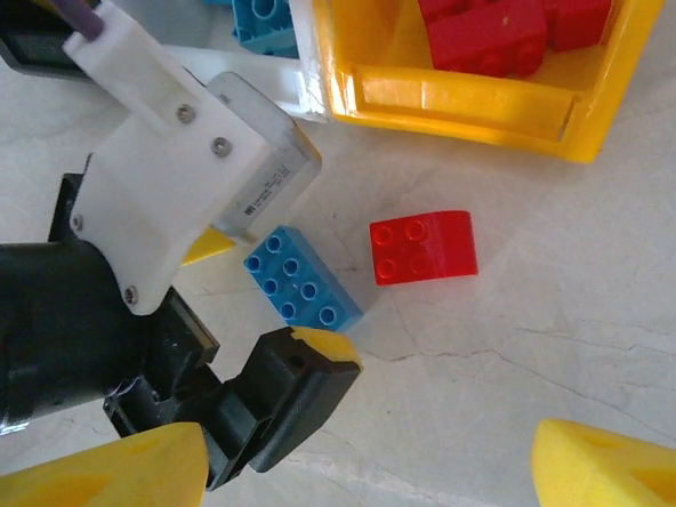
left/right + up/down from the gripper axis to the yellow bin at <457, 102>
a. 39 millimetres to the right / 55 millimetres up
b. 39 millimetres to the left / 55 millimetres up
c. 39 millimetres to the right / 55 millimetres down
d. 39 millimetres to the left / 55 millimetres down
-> a
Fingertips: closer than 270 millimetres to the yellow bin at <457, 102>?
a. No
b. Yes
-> b
